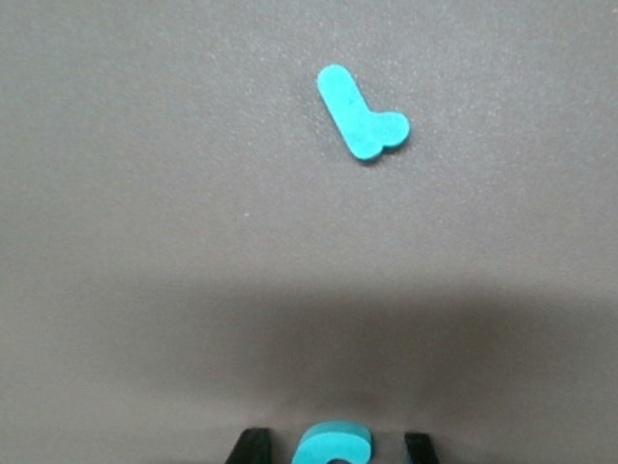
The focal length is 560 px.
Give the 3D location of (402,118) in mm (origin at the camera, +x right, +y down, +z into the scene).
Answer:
(24, -29, 139)

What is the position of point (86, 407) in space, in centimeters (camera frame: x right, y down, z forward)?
(-6.2, 5.0, 16.2)

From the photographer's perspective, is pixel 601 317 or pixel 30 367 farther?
pixel 30 367

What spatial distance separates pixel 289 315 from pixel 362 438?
0.125 ft

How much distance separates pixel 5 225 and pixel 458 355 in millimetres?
131

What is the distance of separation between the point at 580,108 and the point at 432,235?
1.99 inches

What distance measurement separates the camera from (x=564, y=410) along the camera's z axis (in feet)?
0.462

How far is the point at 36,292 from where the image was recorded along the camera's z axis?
0.163 metres

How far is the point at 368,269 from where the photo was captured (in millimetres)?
148

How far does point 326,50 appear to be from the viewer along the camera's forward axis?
0.148m

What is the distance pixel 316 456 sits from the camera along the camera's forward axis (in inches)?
5.77

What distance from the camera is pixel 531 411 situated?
0.467 ft

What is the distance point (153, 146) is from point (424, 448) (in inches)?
4.28

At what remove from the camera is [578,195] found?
139mm

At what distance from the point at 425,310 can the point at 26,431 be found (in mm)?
119

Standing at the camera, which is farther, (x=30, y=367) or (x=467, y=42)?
(x=30, y=367)

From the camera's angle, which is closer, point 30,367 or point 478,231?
point 478,231

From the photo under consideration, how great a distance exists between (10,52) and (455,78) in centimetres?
12.1

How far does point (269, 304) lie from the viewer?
6.01 inches

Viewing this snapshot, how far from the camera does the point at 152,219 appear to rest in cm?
15.7

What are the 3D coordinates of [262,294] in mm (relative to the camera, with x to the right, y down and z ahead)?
(-12, 17, 153)
